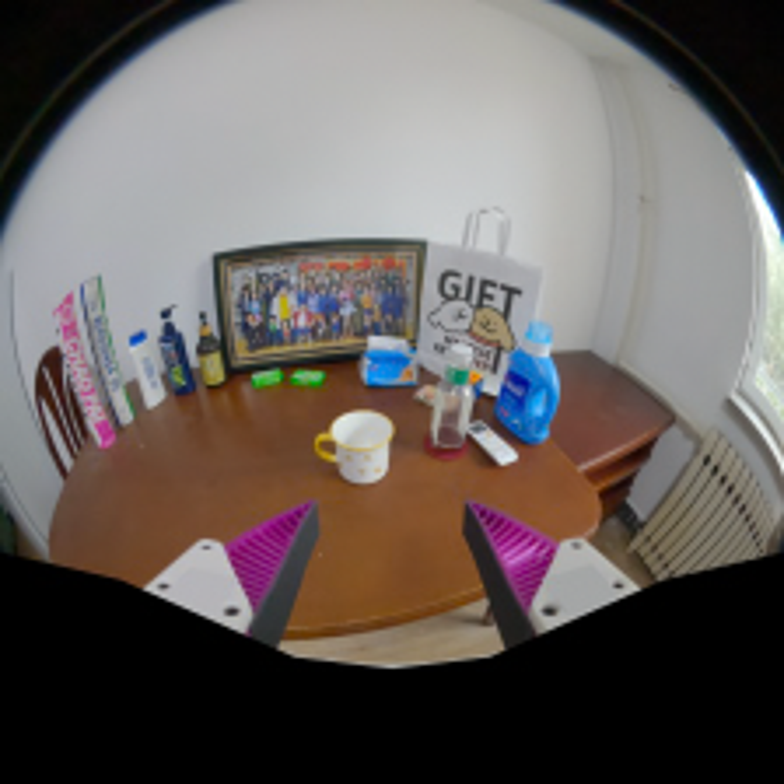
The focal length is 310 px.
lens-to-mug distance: 0.47 meters
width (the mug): 0.12 meters
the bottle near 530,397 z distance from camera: 0.57 meters
